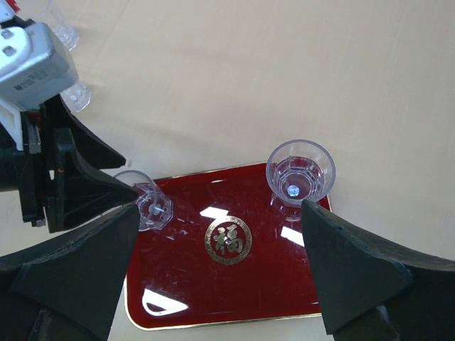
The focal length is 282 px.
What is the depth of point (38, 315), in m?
0.071
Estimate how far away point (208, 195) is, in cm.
34.4
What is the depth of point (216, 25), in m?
0.419
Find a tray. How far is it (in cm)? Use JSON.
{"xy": [284, 283], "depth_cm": 30.2}
